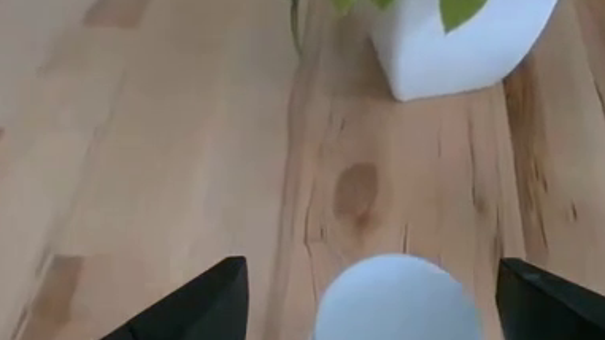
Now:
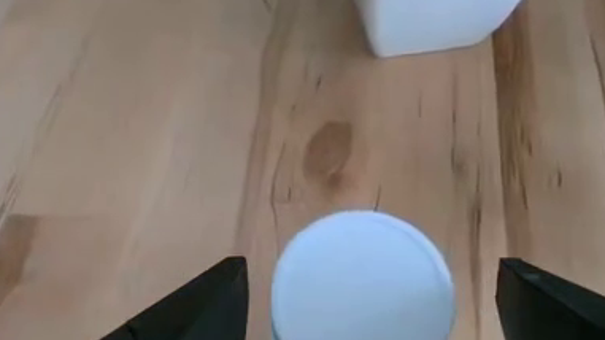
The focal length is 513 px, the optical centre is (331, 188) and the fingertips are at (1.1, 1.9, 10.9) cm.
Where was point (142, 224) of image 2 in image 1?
[180, 264]
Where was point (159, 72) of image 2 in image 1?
[191, 117]
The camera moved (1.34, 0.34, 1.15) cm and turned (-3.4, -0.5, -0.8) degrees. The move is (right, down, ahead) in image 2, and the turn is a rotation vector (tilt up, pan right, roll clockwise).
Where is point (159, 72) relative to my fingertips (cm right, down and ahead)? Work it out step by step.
Match in image 1: (191, 117)
Lens distortion: small
Without the rotation = (191, 117) rotated by (3.4, 0.5, 0.8) degrees = (196, 84)
Shift in x = 196 − 159 = 37 px
Pixels from centre = 196 − 331 = -135 px
Depth = (focal length × move right − pixels from centre × move ahead) / shift = (513 × 1.34 − (-135) × 1.15) / 37 = (687.42 − (-155.25)) / 37 = 842.67 / 37 = 22.8 cm
Right of the camera = (x − centre x) × depth / focal length = (159 − 331) × 22.8 / 513 = -7.6 cm
Down from the camera = (y − centre y) × depth / focal length = (72 − 188) × 22.8 / 513 = -5.2 cm
Offset = (right, down, depth) − fingertips = (-7.6, -5.2, 22.8) − (1.1, 1.9, 10.9) = (-8.7, -7.1, 11.9) cm
Between the fingers? no
